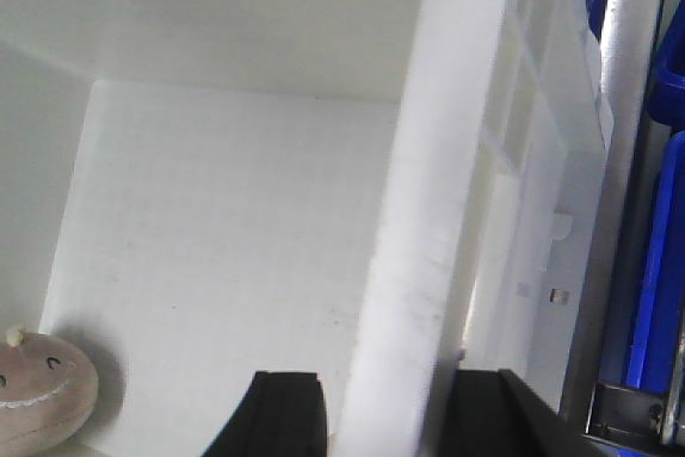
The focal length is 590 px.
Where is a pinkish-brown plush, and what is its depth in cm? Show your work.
Position in the image: (42, 394)
Opposite edges: (50, 335), (50, 449)
Size in the image = 449 - 335 = 114 px
Actual size ≈ 7.1 cm
Depth = focal length × actual size / size in the image = 590 × 7.1 / 114 = 36.7 cm
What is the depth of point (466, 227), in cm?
10.5
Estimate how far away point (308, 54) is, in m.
0.316
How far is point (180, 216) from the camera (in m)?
0.415
